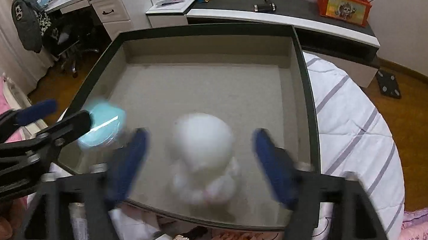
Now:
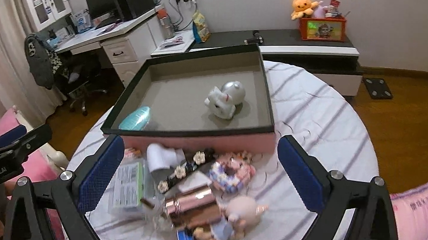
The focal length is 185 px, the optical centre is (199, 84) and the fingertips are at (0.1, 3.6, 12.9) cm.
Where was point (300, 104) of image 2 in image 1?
[345, 143]
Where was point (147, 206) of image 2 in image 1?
out of view
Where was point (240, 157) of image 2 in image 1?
out of view
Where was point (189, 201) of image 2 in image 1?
out of view
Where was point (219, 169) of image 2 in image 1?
out of view
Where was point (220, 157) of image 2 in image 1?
[214, 239]
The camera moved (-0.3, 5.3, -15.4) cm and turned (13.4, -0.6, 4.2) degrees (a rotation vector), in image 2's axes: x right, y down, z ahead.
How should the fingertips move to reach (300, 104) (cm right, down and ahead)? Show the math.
Same point in image 1: (345, 143)
Lens distortion: too large to triangulate
Depth ~ 28.7 cm
Right of the camera ~ 17.6 cm
Down from the camera ~ 3.4 cm
Offset = (right, down, depth) - fingertips = (17.6, 3.4, 28.7) - (0.1, 3.6, 12.9) = (17.5, -0.2, 15.8) cm
Between the fingers? no
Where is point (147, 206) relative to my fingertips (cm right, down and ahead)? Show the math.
Same point in image 1: out of view, so can't triangulate
Depth ~ 16.1 cm
Right of the camera ~ -5.6 cm
Down from the camera ~ 13.1 cm
Offset = (right, down, depth) - fingertips = (-5.6, 13.1, 16.1) - (0.1, 3.6, 12.9) = (-5.7, 9.5, 3.2) cm
Between the fingers? no
